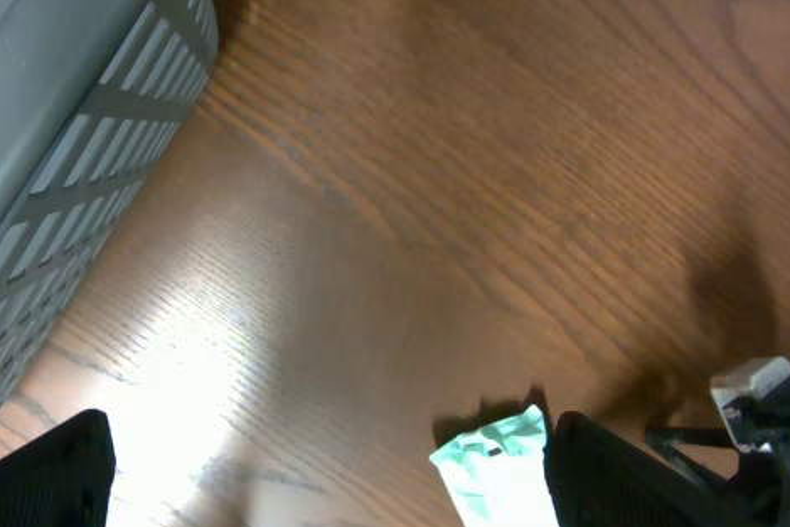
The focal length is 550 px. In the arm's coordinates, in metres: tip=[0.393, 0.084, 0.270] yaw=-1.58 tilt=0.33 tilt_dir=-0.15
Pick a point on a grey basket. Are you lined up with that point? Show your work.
Grey basket: at (31, 140)
Going straight down, the gripper lands at: (304, 242)
Error right in the image ≈ -0.059 m
Error up in the image ≈ 0.052 m
Image right, in the arm's axes = (cos(yaw), sin(yaw)) = (cos(-1.58), sin(-1.58)) = (-0.009, -1.000)
Image up, in the arm's axes = (-sin(yaw), cos(yaw)) = (1.000, -0.009)
Move = error right · image right + error up · image up = -0.059 · (-0.009, -1.000) + 0.052 · (1.000, -0.009) = (0.053, 0.059) m
Goal = tip + move = (0.393, 0.084) + (0.053, 0.059) = (0.446, 0.143) m
Distance to move = √(0.053² + 0.059²) = 0.079 m
Lined up (within 0.02 m)? 0.079 ≥ 0.02, so no
